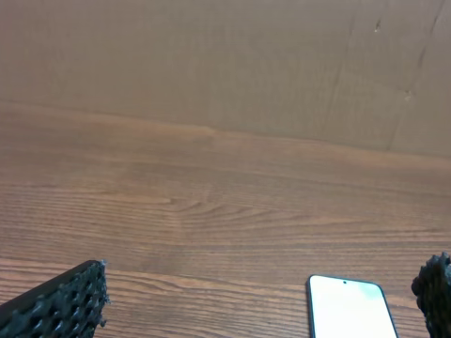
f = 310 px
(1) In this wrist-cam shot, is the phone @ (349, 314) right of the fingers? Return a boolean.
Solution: true
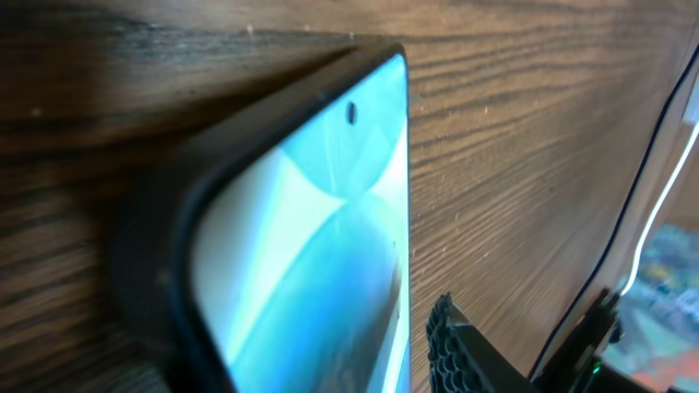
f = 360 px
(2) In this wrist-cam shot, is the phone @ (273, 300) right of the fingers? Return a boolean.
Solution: false
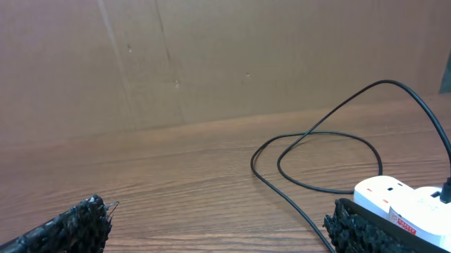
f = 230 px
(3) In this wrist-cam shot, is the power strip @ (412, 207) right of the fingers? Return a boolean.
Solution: true
